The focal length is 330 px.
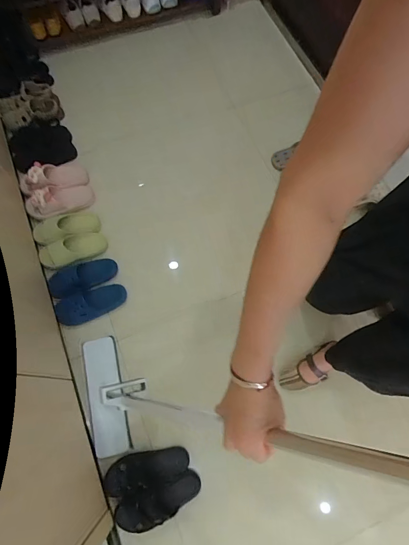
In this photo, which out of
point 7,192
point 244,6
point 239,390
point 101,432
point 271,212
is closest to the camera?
point 271,212

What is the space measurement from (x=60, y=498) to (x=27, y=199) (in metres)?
0.98

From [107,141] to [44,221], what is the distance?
17.56 inches

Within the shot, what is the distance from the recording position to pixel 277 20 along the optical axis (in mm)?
1653

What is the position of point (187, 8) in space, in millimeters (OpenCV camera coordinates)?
(-81, -1228, 1554)

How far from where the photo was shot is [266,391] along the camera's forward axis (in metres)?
0.39

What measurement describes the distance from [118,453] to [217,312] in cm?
53.1

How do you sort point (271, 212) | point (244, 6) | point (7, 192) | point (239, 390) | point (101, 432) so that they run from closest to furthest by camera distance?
point (271, 212)
point (239, 390)
point (101, 432)
point (7, 192)
point (244, 6)

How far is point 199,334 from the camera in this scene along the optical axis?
44.80 inches

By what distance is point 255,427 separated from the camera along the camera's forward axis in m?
0.39

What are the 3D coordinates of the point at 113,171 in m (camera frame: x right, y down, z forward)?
(-0.382, -0.421, 1.395)

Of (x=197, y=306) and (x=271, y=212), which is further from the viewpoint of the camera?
(x=197, y=306)

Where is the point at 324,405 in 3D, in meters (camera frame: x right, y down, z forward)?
(0.393, 0.434, 1.094)

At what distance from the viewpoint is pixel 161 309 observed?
3.832 feet

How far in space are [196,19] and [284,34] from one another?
43.1cm

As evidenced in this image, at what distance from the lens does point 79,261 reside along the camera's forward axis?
116.5cm

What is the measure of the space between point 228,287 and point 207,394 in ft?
1.22

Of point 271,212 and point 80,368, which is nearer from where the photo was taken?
point 271,212

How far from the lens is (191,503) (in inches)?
38.30

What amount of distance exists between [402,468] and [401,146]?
24.6 centimetres

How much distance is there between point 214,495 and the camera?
987 millimetres

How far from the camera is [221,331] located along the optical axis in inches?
45.11

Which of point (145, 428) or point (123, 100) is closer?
point (145, 428)
